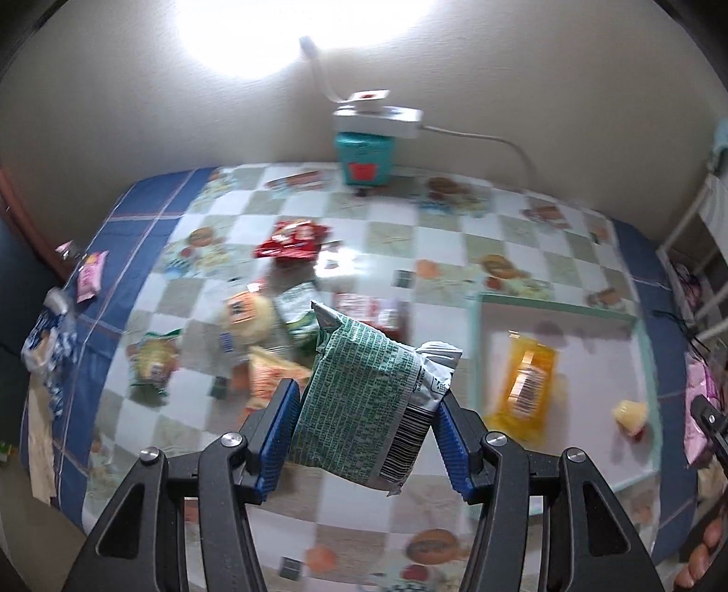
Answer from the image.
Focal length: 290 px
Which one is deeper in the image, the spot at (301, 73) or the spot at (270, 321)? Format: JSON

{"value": "spot at (301, 73)"}

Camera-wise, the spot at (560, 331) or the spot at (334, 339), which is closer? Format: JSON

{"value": "spot at (334, 339)"}

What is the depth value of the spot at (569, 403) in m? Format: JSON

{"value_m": 0.249}

